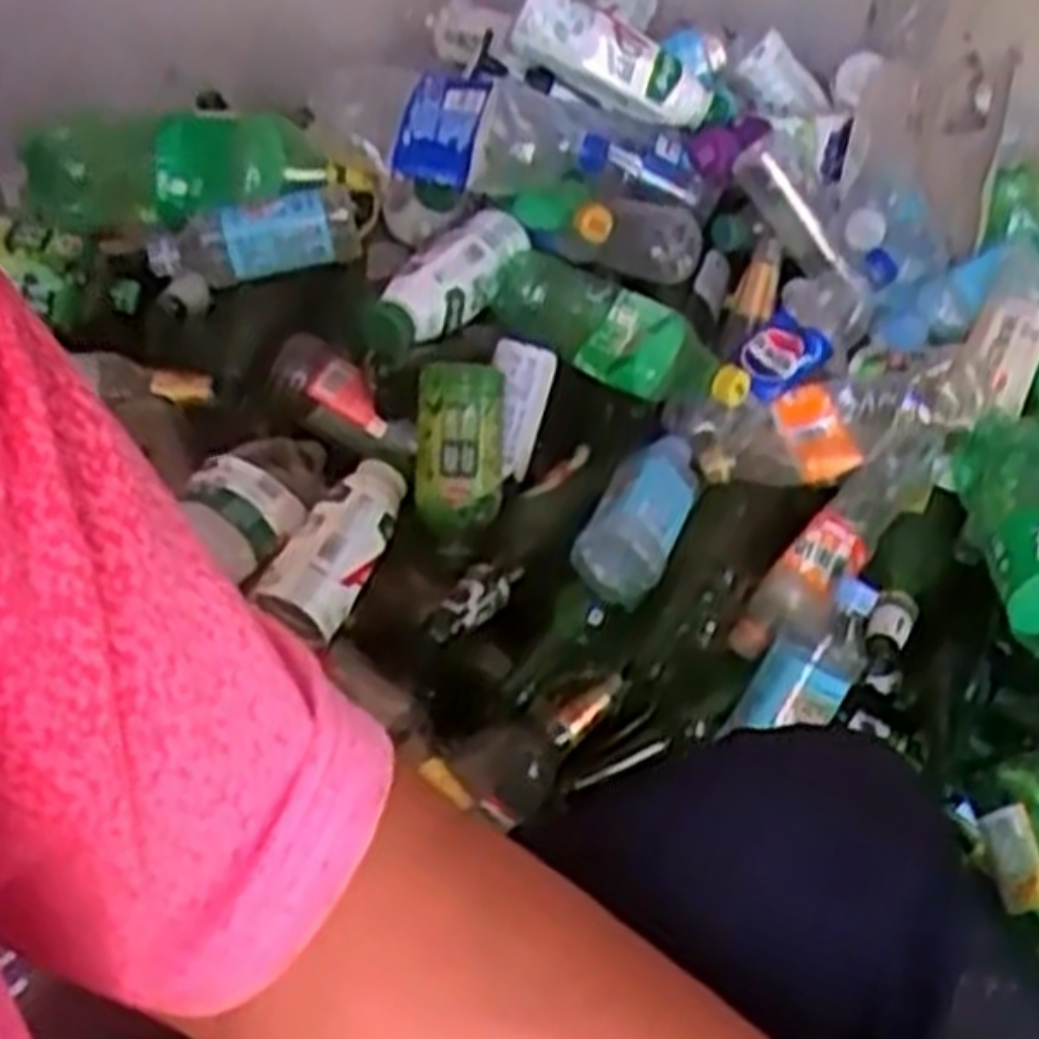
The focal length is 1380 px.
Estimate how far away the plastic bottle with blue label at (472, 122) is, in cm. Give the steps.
Opposite edges: (309, 105), (583, 152)
Real size ≈ 23.0 cm
Size in the image = sqrt((583 - 309)^2 + (152 - 105)^2) = 278 px
Depth = focal length * real size / size in the image = 1380 * 23.0 / 278 = 114.2 cm
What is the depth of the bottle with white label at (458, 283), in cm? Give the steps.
Opposite edges: (370, 346), (523, 228)
Real size ≈ 15.4 cm
Size in the image = sqrt((523 - 370)^2 + (346 - 228)^2) = 193 px
Depth = focal length * real size / size in the image = 1380 * 15.4 / 193 = 110.1 cm
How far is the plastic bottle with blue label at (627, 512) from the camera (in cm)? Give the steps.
Opposite edges: (687, 441), (595, 594)
Real size ≈ 13.4 cm
Size in the image = sqrt((687 - 595)^2 + (594 - 441)^2) = 179 px
Depth = focal length * real size / size in the image = 1380 * 13.4 / 179 = 103.3 cm
